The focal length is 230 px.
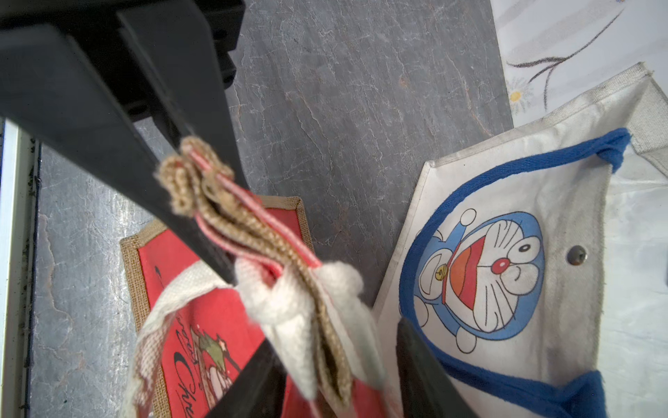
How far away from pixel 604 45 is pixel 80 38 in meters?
0.627

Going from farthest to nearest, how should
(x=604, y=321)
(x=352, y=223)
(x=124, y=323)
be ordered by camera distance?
1. (x=352, y=223)
2. (x=124, y=323)
3. (x=604, y=321)

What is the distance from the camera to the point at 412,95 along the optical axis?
0.404 meters

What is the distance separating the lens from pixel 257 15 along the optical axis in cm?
31.7

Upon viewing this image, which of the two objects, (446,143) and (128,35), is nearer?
(128,35)

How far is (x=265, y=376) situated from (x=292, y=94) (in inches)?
12.51

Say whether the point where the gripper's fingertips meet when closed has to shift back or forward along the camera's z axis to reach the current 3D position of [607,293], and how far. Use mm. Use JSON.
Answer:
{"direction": "forward", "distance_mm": 33}

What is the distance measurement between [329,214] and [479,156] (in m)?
0.197

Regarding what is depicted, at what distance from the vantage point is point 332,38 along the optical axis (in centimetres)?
35.8

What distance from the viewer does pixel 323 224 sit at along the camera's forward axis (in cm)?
31.6

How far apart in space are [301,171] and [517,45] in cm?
53.6

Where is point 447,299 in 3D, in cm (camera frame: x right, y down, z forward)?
(10.8, 9.0, 23.5)

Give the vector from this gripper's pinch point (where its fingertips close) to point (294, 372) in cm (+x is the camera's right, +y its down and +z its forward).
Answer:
(-1.4, -0.5, -2.7)

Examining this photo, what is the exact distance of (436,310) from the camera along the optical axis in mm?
240

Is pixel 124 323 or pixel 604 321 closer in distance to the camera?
pixel 604 321

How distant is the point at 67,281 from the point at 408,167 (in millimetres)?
417

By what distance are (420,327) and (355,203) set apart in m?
0.163

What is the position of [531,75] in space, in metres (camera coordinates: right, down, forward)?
(0.389, -0.241, 0.476)

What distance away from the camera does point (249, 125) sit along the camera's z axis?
0.297 meters

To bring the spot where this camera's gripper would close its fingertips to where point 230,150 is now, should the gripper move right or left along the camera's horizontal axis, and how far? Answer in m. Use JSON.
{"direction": "left", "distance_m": 0.036}

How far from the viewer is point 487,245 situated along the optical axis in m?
0.223

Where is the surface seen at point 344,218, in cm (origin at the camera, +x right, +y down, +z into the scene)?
(0.8, 2.0, 32.8)

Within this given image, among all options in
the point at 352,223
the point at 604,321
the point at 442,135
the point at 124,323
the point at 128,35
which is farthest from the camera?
the point at 442,135

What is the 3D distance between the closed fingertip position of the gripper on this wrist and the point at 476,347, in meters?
0.164

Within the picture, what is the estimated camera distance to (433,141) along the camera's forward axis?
16.04 inches

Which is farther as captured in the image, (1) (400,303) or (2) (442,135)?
(2) (442,135)

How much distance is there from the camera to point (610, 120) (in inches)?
6.62
